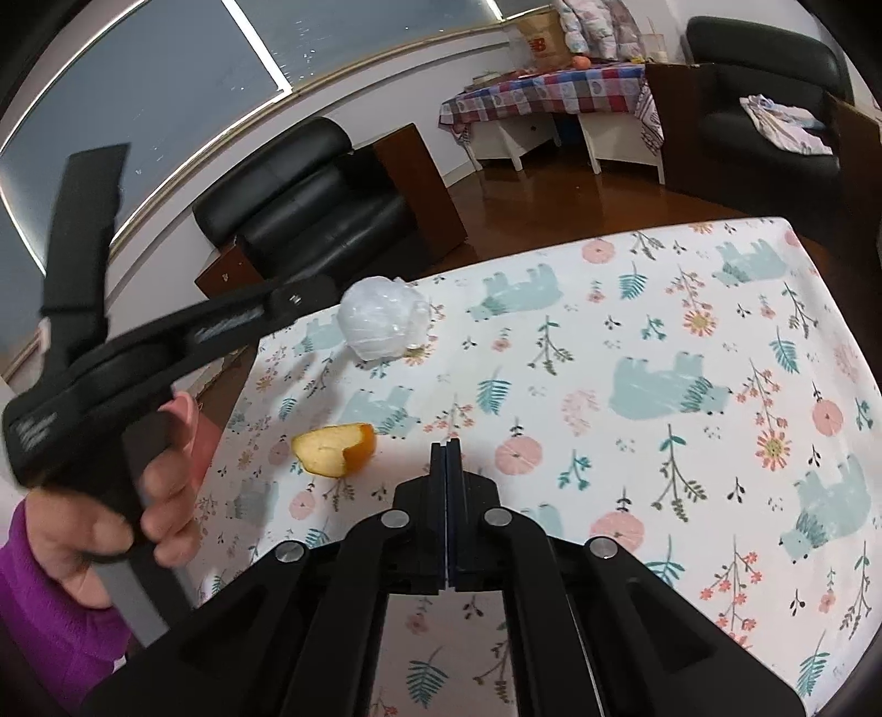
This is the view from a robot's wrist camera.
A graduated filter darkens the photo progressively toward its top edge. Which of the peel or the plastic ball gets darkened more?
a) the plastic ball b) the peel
a) the plastic ball
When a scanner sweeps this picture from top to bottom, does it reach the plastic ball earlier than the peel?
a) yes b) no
a) yes
